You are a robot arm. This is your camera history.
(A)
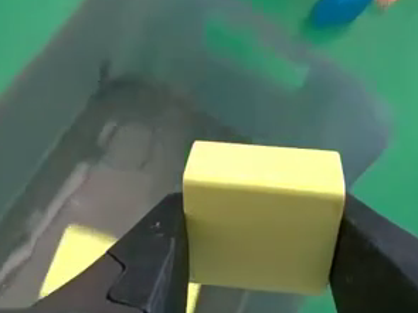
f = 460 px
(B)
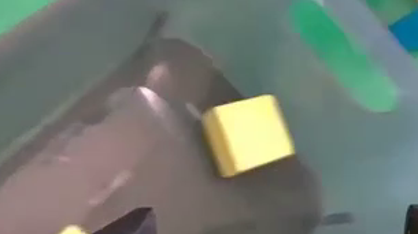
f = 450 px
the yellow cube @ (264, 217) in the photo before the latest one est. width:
1.2 in
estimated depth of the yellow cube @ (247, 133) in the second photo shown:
7.8 in
